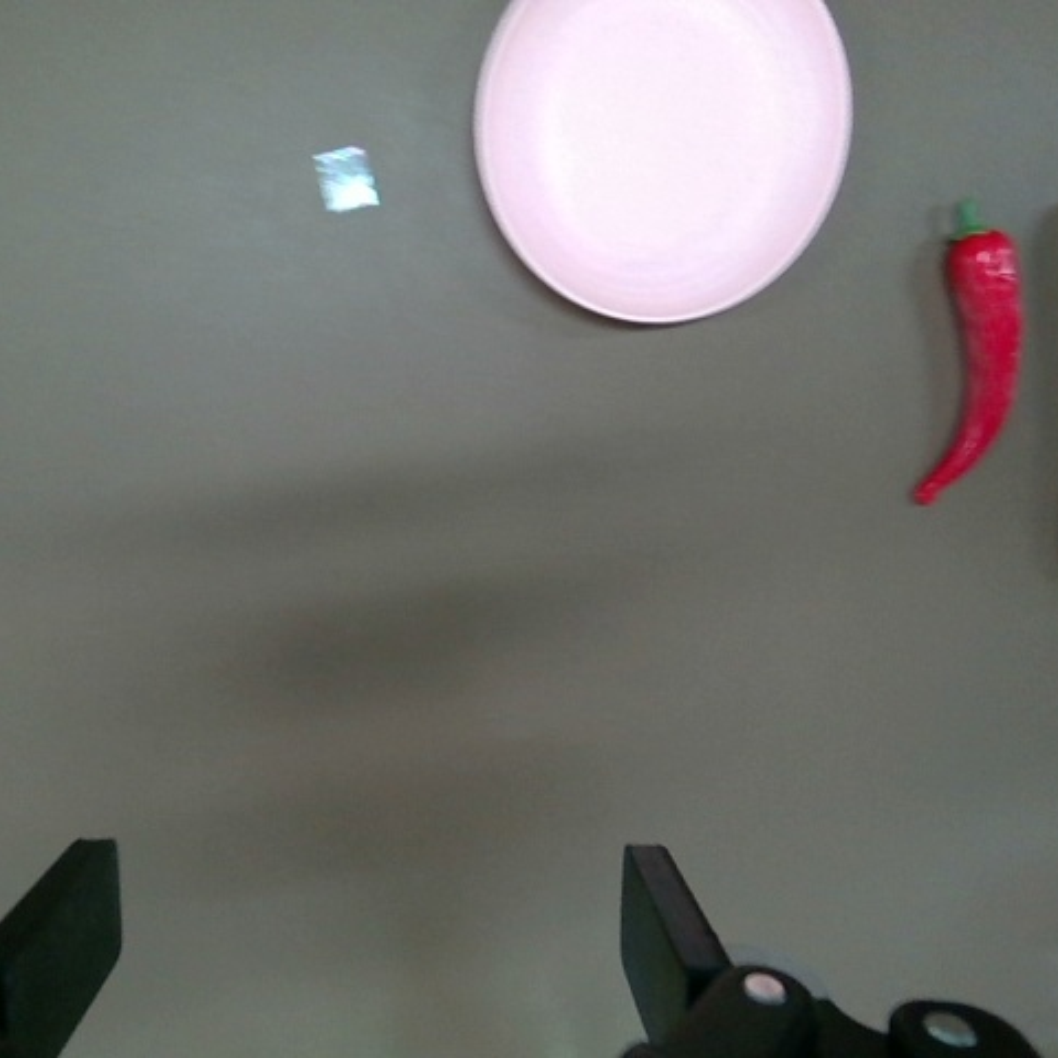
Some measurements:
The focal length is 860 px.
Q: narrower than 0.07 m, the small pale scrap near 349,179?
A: yes
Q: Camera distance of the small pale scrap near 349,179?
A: 0.459 m or so.
